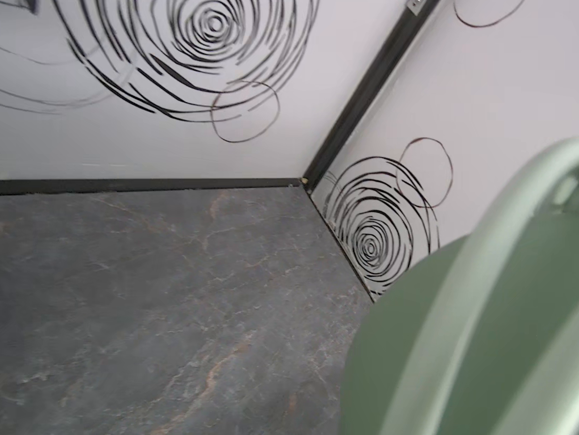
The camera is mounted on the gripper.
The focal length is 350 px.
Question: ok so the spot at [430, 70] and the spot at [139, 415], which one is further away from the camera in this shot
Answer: the spot at [430, 70]

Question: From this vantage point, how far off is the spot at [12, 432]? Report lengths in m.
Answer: 0.351 meters

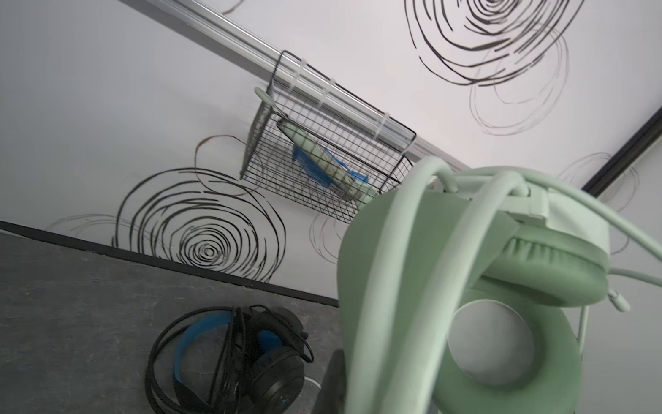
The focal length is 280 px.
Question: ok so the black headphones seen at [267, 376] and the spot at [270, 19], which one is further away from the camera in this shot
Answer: the spot at [270, 19]

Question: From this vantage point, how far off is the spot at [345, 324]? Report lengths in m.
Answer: 0.088 meters

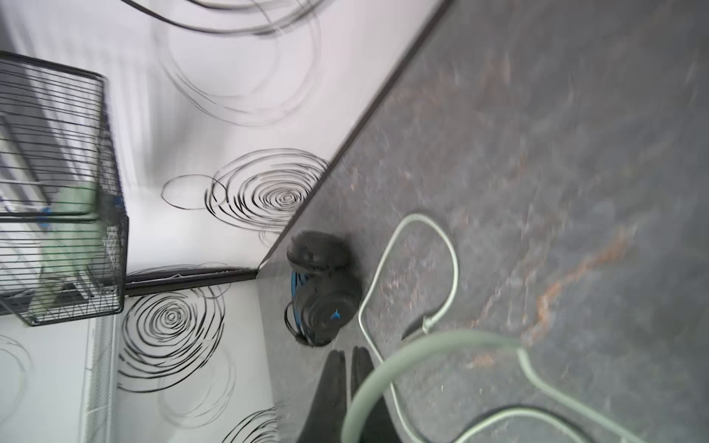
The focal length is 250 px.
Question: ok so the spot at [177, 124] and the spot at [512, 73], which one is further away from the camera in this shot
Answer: the spot at [177, 124]

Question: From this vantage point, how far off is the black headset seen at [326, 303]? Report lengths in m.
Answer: 0.346 meters

